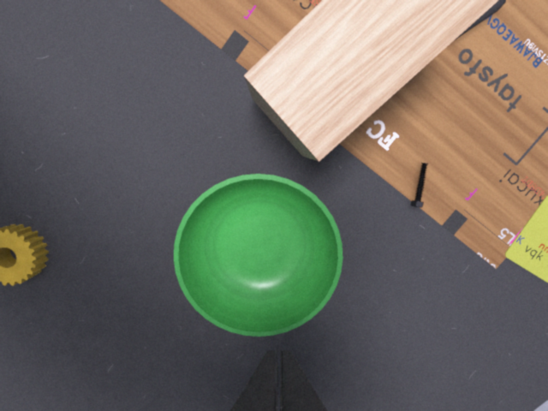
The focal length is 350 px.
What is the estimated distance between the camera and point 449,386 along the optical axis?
0.910ft

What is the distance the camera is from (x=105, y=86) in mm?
235

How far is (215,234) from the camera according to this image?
0.811 ft

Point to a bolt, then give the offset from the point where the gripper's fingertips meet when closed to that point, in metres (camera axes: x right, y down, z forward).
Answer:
[419, 187], offset (0.100, -0.080, 0.094)

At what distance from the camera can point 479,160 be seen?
24.7cm

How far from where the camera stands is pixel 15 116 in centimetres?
23.8

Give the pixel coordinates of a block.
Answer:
(351,63)

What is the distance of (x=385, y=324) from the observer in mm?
268

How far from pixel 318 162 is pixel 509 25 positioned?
0.505ft

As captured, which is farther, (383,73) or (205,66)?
(205,66)

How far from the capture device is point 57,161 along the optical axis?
243 millimetres

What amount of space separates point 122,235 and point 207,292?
0.07 m

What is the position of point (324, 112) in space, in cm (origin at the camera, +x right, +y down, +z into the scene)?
(2.3, -4.3, 16.1)

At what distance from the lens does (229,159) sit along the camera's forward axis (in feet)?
0.80

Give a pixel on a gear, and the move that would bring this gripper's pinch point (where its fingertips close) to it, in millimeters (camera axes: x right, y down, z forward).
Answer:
[25,252], offset (-172, -36, 89)

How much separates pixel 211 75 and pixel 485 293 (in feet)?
0.84

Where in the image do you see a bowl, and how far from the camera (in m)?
[258,254], 0.253 m

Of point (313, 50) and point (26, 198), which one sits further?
point (26, 198)

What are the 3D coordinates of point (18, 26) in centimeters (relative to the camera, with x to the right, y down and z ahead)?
(-16.7, -11.6, 22.8)

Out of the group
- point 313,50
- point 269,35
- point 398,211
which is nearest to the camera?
point 313,50

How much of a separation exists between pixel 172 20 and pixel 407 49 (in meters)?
0.15
